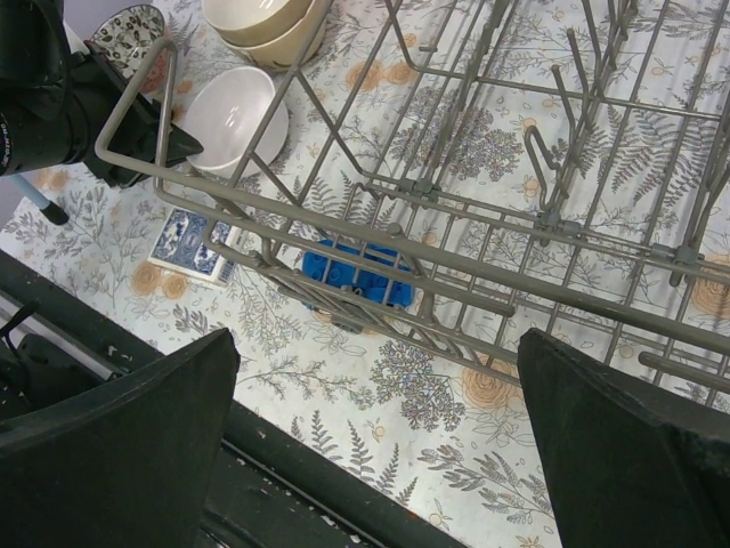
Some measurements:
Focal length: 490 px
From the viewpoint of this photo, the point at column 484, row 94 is 17.6 inches away.
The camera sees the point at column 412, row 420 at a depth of 14.6 inches.
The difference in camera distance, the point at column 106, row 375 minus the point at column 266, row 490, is 3.8 inches.
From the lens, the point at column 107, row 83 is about 15.1 inches away.
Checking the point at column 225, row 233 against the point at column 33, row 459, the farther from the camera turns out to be the point at column 225, row 233.
